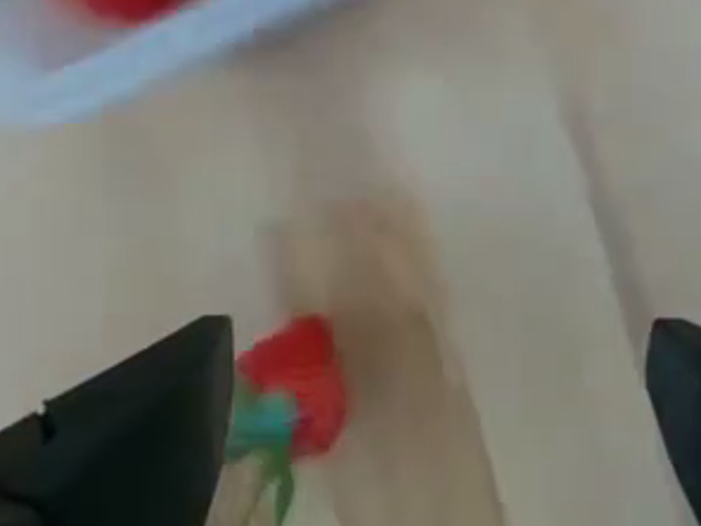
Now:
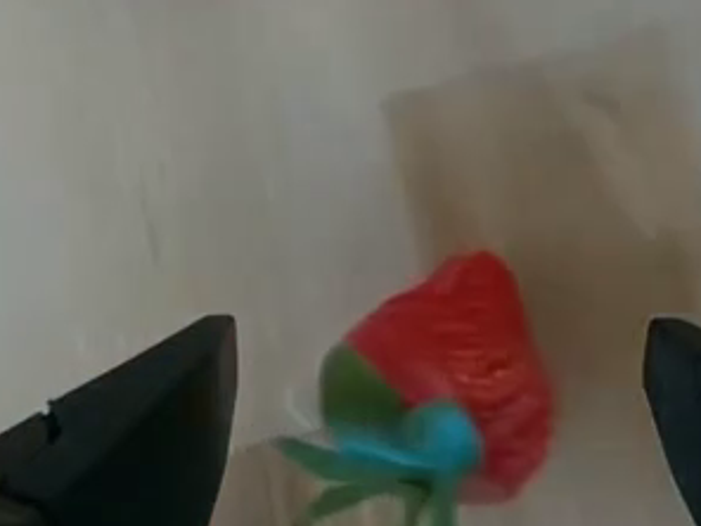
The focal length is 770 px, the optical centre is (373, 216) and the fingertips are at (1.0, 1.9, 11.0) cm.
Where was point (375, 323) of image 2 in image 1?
[245, 353]
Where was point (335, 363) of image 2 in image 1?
[238, 375]
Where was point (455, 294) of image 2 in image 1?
[294, 337]
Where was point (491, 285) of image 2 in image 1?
[315, 332]
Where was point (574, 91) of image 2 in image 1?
[363, 218]
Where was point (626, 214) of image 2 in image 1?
[396, 291]
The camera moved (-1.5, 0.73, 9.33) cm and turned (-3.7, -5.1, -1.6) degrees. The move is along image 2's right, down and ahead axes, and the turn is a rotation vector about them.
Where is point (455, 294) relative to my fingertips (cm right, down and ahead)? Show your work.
Same point in image 1: (294, 337)
Lens distortion: small
With the camera's turn undone = (294, 337) rotated by (3.7, 5.1, 1.6) degrees = (361, 285)
Disparity in x = 361 - 455 = -94 px
Pixels from centre = 361 - 373 = -12 px
Depth = (focal length * move right - pixels from centre * move ahead) / disparity = (770 * (-1.5) - (-12) * 9.33) / (-94) = (-1155 - (-111.96)) / (-94) = -1043.04 / (-94) = 11.1 cm
Right of the camera = (x - centre x) * depth / focal length = (455 - 373) * 11.1 / 770 = 1.2 cm
Down from the camera = (y - centre y) * depth / focal length = (294 - 216) * 11.1 / 770 = 1.1 cm
From the fingertips = (right, down, depth) - fingertips = (1.2, 1.1, 11.1) - (1.0, 1.9, 11.0) = (0.2, -0.8, 0.1) cm
If I closed now, would that point be between the fingertips? yes
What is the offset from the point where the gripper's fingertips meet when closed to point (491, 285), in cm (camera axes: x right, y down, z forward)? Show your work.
Same point in image 1: (315, 332)
Lens distortion: small
With the camera's turn undone = (315, 332) rotated by (3.7, 5.1, 1.6) degrees = (381, 281)
Disparity in x = 381 - 491 = -110 px
Pixels from centre = 381 - 373 = 8 px
Depth = (focal length * move right - pixels from centre * move ahead) / disparity = (770 * (-1.5) - 8 * 9.33) / (-110) = (-1155 - 74.64) / (-110) = -1229.64 / (-110) = 11.2 cm
Right of the camera = (x - centre x) * depth / focal length = (491 - 373) * 11.2 / 770 = 1.7 cm
Down from the camera = (y - centre y) * depth / focal length = (285 - 216) * 11.2 / 770 = 1.0 cm
From the fingertips = (right, down, depth) - fingertips = (1.7, 1.0, 11.2) - (1.0, 1.9, 11.0) = (0.7, -0.9, 0.2) cm
If I closed now, would that point be between the fingertips? maybe
